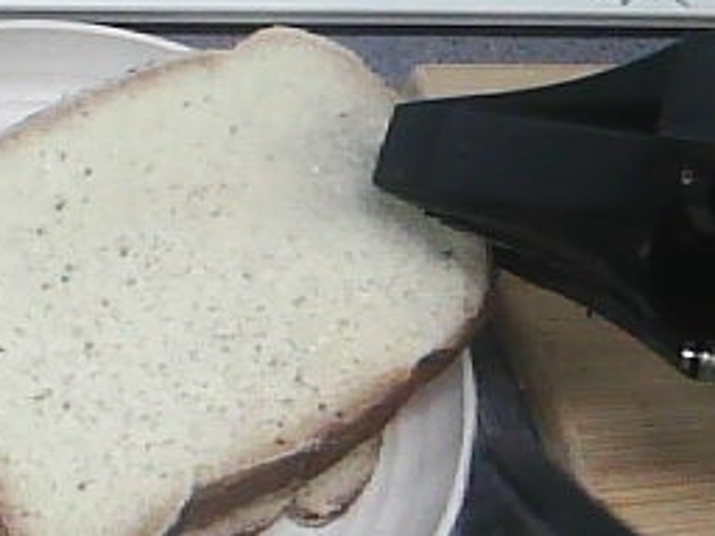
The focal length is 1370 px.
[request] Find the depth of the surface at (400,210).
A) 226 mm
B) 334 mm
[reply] B
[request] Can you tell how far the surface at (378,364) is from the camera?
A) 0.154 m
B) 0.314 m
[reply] B
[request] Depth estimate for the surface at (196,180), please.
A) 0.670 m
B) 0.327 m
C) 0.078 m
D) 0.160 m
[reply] B
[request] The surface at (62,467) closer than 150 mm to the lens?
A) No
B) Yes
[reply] A
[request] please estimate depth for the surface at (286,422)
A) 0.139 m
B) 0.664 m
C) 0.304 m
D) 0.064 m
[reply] C
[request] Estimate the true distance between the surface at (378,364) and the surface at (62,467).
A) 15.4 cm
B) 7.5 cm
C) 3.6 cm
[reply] B
